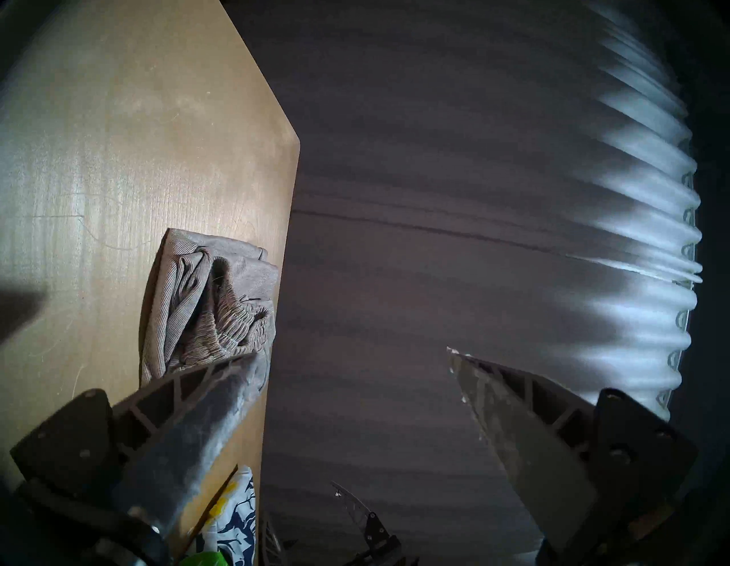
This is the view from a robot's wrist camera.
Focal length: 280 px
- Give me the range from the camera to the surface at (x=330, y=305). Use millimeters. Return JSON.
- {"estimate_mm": 1124}
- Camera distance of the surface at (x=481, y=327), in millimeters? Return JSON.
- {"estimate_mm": 1122}
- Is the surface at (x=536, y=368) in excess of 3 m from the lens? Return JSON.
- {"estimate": false}
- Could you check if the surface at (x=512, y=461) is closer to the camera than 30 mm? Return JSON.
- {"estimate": false}
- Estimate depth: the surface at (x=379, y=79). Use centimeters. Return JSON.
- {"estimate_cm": 105.9}
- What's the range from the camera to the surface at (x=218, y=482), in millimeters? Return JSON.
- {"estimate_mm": 411}
